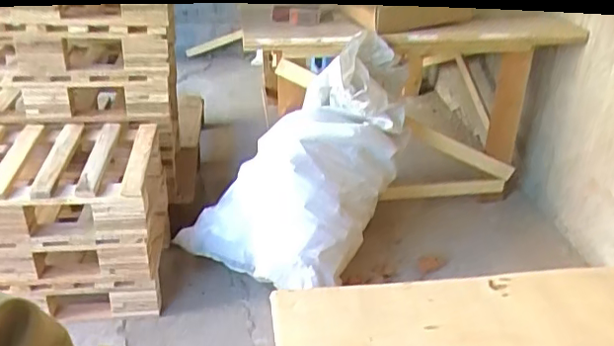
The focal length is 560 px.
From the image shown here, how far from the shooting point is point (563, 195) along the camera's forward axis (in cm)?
183.6

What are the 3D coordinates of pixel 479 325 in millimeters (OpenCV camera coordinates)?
(189, 167, 615)

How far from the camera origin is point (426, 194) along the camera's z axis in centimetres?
202.0

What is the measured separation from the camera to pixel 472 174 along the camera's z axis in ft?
6.642

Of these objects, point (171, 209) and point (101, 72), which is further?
point (171, 209)

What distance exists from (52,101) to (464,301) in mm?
1210

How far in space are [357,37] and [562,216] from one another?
88.6 cm

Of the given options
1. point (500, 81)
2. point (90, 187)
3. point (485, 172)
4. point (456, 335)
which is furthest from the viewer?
point (485, 172)

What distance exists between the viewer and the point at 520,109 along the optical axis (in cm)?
194.8

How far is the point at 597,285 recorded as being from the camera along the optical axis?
26.44 inches

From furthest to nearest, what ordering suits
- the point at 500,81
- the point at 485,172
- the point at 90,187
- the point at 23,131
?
1. the point at 485,172
2. the point at 500,81
3. the point at 23,131
4. the point at 90,187

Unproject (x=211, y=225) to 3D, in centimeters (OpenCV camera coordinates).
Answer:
(-27.0, 15.0, 159.2)

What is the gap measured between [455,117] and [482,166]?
0.877 metres

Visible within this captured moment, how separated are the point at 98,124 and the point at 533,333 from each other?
1331mm

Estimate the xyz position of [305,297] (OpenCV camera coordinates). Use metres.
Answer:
(-0.002, 0.144, 0.654)

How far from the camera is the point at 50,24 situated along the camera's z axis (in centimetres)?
127.9

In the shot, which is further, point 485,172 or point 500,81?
point 485,172

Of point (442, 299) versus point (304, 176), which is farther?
point (304, 176)

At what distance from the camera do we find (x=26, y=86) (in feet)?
4.628

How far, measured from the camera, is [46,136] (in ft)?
4.817

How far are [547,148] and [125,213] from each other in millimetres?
1463

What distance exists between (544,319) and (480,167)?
4.817 feet

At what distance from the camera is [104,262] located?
1.377 m
